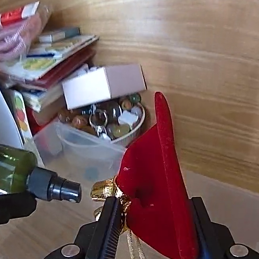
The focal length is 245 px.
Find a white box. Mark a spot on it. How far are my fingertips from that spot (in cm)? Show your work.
Where the fingertips would meet: at (153, 212), depth ≈ 12.9 cm
White box: at (104, 86), depth ≈ 24.3 cm
Forward = object depth − fingertip depth = 24.3 − 12.9 = 11.4 cm
Right of the fingertips ≈ -4.9 cm
Down from the fingertips ≈ -9.7 cm
Straight-line distance = √(forward² + right² + down²) = √(11.4² + (-4.9)² + (-9.7)²) = 15.7 cm
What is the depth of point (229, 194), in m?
0.179
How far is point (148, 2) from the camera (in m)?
0.237
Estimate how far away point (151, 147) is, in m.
0.130
